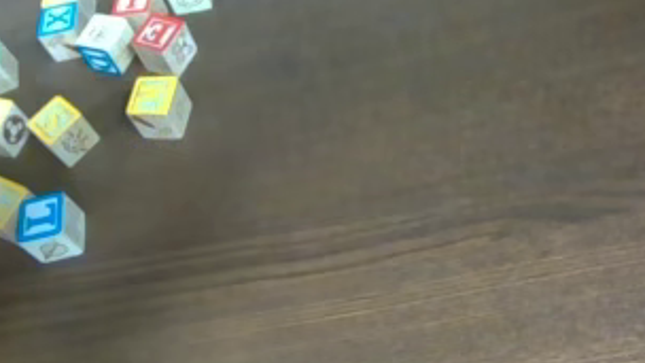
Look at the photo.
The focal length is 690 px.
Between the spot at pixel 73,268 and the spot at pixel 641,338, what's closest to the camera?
spot at pixel 641,338

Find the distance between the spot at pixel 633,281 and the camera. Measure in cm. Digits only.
36.5

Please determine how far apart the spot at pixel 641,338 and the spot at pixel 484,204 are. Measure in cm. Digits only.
9.9

